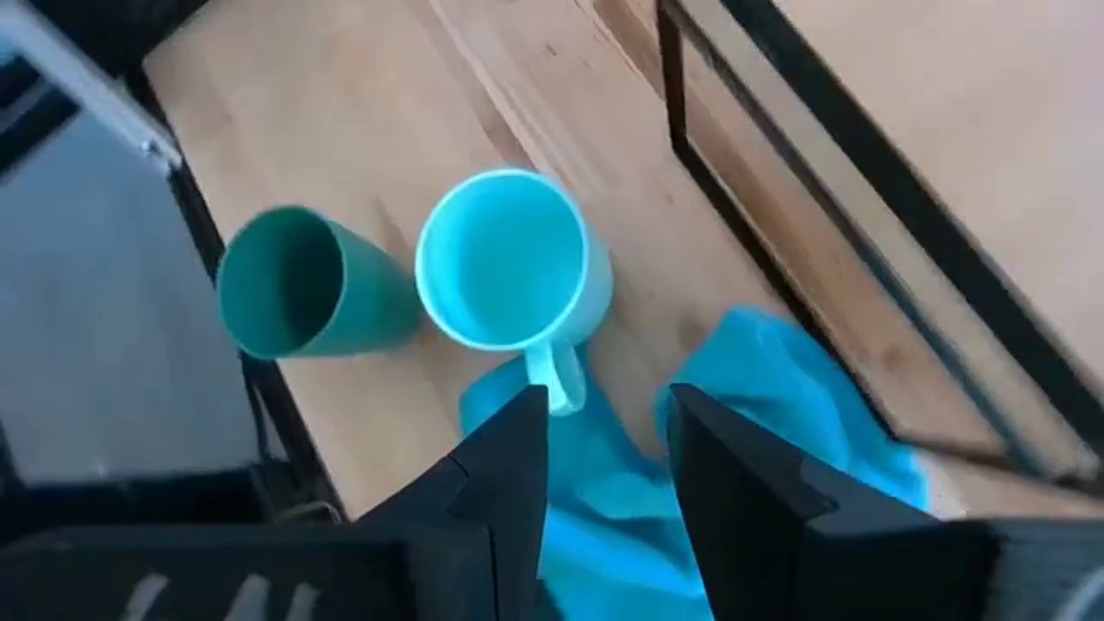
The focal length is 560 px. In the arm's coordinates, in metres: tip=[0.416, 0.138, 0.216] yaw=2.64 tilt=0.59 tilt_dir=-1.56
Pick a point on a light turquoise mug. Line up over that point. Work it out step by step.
Light turquoise mug: at (511, 264)
Spot straight below the gripper: (706, 400)
Error right in the image ≈ -0.111 m
Error up in the image ≈ 0.082 m
Image right, in the arm's axes = (cos(yaw), sin(yaw)) = (cos(2.64), sin(2.64)) = (-0.877, 0.481)
Image up, in the arm's axes = (-sin(yaw), cos(yaw)) = (-0.481, -0.877)
Move = error right × image right + error up × image up = -0.111 × (-0.877, 0.481) + 0.082 × (-0.481, -0.877) = (0.058, -0.125) m
Target = tip + move = (0.416, 0.138) + (0.058, -0.125) = (0.474, 0.013) m
Distance to move = √(0.058² + (-0.125)²) = 0.138 m
Lined up to begin with (within 0.02 m)? 0.138 ≥ 0.02, so no
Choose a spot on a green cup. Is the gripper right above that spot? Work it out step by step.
Green cup: at (316, 292)
Spot straight below the gripper: (706, 400)
Error right in the image ≈ -0.226 m
Error up in the image ≈ 0.064 m
Image right, in the arm's axes = (cos(yaw), sin(yaw)) = (cos(2.64), sin(2.64)) = (-0.877, 0.481)
Image up, in the arm's axes = (-sin(yaw), cos(yaw)) = (-0.481, -0.877)
Move = error right × image right + error up × image up = -0.226 × (-0.877, 0.481) + 0.064 × (-0.481, -0.877) = (0.167, -0.165) m
Target = tip + move = (0.416, 0.138) + (0.167, -0.165) = (0.583, -0.027) m
Distance to move = √(0.167² + (-0.165)²) = 0.235 m
Lined up (within 0.02 m)? 0.235 ≥ 0.02, so no
